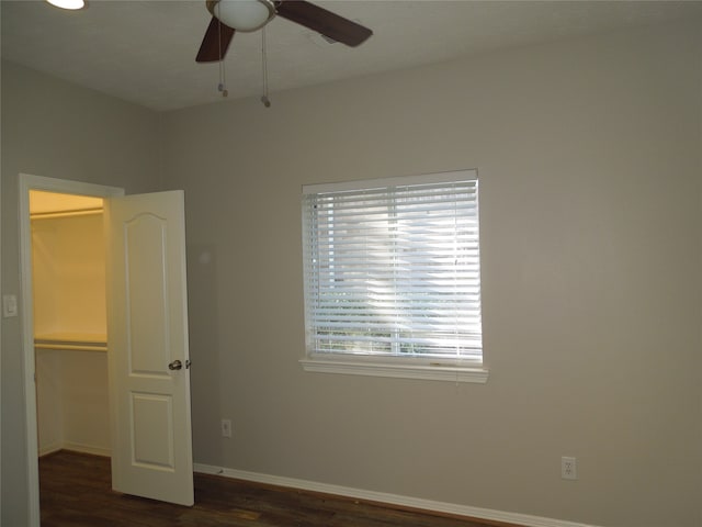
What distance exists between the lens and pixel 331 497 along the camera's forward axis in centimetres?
332

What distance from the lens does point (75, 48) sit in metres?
2.77

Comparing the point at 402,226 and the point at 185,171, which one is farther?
the point at 185,171

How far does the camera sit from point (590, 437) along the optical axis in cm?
274

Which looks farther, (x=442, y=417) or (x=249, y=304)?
(x=249, y=304)

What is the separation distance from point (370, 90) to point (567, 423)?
2.39 metres

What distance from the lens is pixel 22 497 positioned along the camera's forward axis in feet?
9.33

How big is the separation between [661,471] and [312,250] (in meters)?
2.45

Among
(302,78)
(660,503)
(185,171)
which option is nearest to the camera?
(660,503)

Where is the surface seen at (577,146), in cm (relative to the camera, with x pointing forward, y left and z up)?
(276, -128, 66)

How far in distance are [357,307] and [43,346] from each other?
2.90 meters

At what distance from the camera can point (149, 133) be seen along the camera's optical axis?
12.8 feet

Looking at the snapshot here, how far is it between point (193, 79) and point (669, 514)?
383 centimetres

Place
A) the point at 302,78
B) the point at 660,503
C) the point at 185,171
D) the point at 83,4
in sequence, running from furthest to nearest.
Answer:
1. the point at 185,171
2. the point at 302,78
3. the point at 660,503
4. the point at 83,4

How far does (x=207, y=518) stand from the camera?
3.10 meters

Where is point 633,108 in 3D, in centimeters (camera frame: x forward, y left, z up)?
(265, -153, 84)

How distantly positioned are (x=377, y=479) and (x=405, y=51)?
271cm

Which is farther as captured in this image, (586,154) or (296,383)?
(296,383)

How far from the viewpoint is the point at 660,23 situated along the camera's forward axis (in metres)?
2.60

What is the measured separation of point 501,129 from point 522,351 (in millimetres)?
1331

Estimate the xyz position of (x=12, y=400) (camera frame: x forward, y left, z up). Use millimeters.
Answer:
(2820, 1952, -788)

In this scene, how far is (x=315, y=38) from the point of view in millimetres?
2703

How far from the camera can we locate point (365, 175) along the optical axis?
3275 millimetres
